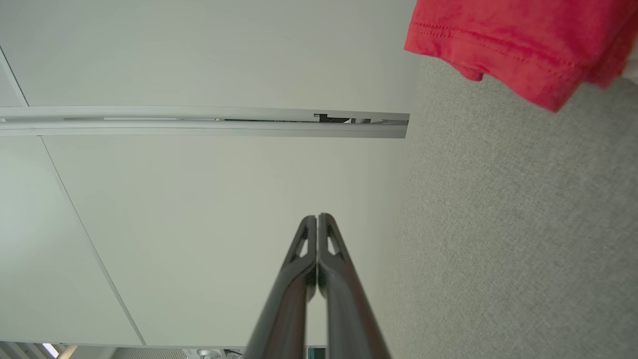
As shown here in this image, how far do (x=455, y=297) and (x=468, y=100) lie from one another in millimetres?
177

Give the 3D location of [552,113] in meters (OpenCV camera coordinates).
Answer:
(0.131, -0.037, 0.143)

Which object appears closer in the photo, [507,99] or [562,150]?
[562,150]

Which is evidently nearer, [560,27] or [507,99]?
[560,27]

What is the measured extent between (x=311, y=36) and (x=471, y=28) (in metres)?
0.389

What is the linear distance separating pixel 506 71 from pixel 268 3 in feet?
1.486

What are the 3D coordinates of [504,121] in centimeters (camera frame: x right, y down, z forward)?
(12.9, -4.0, 18.1)

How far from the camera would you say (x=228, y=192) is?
2.014 feet

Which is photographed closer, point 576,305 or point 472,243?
point 576,305

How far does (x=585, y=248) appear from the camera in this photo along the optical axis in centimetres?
12.2

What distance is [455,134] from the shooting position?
0.805 ft

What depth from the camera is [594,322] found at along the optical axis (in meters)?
0.115

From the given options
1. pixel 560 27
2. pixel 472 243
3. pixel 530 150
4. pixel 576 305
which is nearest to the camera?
pixel 560 27

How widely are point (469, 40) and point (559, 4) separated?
4.2 centimetres

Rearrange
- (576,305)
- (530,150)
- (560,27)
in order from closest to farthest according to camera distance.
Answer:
1. (560,27)
2. (576,305)
3. (530,150)

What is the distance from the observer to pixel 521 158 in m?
0.165

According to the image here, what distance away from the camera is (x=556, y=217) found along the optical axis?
13.9cm

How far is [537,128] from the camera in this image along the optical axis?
0.503 ft

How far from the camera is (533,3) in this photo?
105 mm

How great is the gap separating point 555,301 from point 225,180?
0.579m

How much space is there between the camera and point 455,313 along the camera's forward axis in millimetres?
236

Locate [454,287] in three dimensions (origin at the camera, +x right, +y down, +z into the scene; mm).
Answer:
(124, 100, 239)

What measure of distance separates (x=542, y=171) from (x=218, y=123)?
53.3cm
